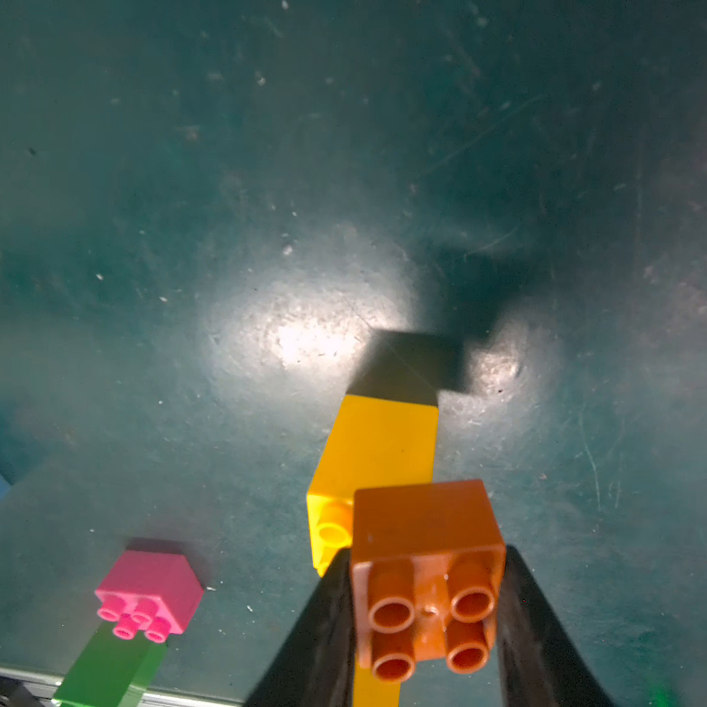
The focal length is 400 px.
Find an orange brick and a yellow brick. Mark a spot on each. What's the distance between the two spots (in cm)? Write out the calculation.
Orange brick: pixel (428, 546), depth ≈ 7.5 cm
Yellow brick: pixel (381, 438), depth ≈ 12.0 cm
Offset in the image plane ≈ 1.6 cm
Depth offset = 12.0 - 7.5 = 4.5 cm
Total distance = √(offset in the image plane² + depth offset²) = √(1.6² + 4.5²) = 4.8 cm
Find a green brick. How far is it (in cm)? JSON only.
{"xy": [110, 676], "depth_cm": 21.2}
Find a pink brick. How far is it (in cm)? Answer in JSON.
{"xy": [149, 592], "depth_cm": 18.0}
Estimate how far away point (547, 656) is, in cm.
6.0
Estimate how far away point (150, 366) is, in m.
0.139
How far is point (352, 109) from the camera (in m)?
0.094
